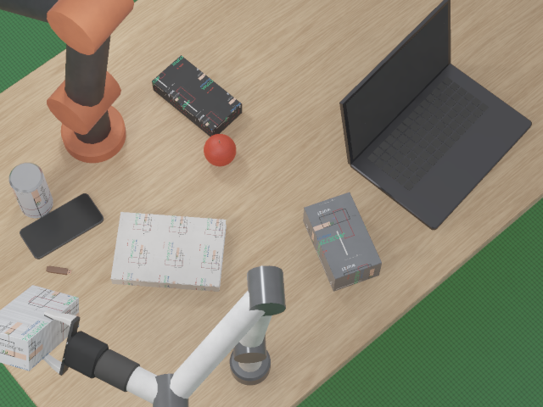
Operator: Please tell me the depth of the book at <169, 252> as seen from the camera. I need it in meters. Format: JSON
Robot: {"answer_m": 2.25}
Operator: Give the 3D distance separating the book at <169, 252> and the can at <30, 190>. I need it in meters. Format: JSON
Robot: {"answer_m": 0.29}
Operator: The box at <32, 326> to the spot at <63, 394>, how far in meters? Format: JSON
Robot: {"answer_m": 0.31}
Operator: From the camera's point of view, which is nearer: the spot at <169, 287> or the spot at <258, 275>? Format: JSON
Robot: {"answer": "spot at <258, 275>"}
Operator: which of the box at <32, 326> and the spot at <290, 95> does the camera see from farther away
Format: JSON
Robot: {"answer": "spot at <290, 95>"}
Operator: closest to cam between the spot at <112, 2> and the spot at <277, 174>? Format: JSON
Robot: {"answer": "spot at <112, 2>"}
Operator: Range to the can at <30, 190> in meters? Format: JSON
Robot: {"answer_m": 2.21}
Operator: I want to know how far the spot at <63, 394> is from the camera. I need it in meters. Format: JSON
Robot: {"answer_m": 2.16}
